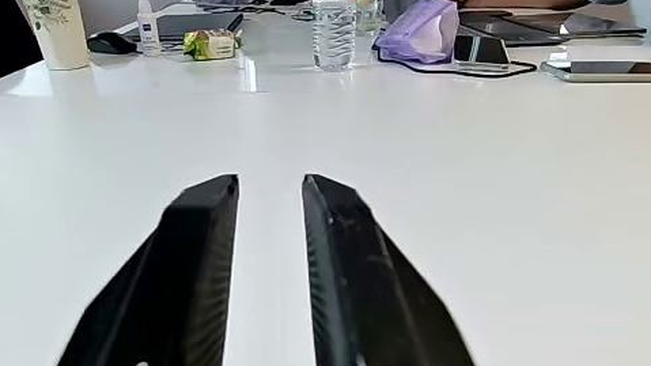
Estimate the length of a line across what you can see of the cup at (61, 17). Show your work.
Real size ~ 7.6 cm
Edges: (32, 25), (80, 13)
Apparent size = sqrt((80 - 32)**2 + (25 - 13)**2) = 49 px
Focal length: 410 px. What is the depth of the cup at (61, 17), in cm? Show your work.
Distance = focal length * real size / apparent size = 410 * 7.6 / 49 = 63.6 cm
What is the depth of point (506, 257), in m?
0.243
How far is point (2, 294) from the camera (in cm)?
23.6
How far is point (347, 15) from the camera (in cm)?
61.0
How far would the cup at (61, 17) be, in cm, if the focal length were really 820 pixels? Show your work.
Distance = focal length * real size / apparent size = 820 * 7.6 / 49 = 127.2 cm
